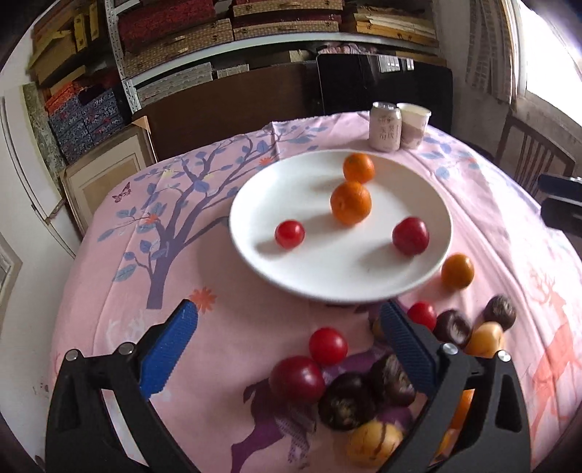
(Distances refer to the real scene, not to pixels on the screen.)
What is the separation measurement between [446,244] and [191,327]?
0.220 m

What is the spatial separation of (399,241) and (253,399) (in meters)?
0.191

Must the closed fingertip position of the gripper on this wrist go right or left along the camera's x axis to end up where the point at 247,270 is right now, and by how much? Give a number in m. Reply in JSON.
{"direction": "left", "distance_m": 0.042}

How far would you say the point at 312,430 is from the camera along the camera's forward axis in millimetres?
121

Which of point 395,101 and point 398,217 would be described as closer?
point 398,217

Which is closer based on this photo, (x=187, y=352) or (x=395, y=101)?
(x=187, y=352)

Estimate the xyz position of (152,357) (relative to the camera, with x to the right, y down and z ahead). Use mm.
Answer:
(-48, 42, 61)

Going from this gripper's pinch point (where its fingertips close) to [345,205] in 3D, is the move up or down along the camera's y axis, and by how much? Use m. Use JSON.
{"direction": "up", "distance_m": 0.070}

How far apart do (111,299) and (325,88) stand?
1106 mm

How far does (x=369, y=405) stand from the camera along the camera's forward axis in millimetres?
115

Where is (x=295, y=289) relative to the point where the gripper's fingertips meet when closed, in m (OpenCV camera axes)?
(0.006, 0.003, 0.038)

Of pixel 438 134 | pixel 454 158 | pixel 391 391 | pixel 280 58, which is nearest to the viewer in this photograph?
pixel 391 391

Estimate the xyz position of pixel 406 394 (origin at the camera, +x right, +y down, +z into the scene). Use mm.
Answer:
(83, 108, 113)

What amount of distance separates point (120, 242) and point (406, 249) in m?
0.402

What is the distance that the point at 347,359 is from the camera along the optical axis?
0.158 meters

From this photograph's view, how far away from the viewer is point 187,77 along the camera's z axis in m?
0.790

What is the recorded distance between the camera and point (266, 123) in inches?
39.32

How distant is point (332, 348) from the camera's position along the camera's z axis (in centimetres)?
14.7

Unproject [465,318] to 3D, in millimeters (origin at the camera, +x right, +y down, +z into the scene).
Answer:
(154, 69, 141)

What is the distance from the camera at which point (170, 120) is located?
861mm

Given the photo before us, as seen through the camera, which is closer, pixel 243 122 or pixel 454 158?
pixel 454 158

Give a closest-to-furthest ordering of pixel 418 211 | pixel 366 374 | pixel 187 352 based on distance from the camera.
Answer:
pixel 366 374 < pixel 187 352 < pixel 418 211

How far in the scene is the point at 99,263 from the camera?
0.264 meters

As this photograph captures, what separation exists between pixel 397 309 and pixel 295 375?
0.079 meters

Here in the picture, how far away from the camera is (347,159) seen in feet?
0.934

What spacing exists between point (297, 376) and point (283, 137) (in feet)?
1.499

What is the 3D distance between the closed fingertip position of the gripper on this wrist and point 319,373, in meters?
0.062
